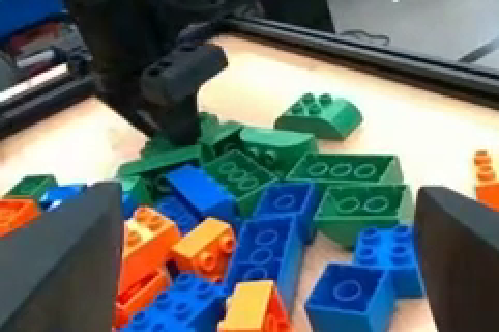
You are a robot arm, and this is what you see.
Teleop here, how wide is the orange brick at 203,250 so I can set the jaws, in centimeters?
roughly 2.9 cm

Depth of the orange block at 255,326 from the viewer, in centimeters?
roughly 29.8 cm

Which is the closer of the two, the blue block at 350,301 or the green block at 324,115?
the blue block

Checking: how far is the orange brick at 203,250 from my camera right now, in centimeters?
roughly 36.9 cm

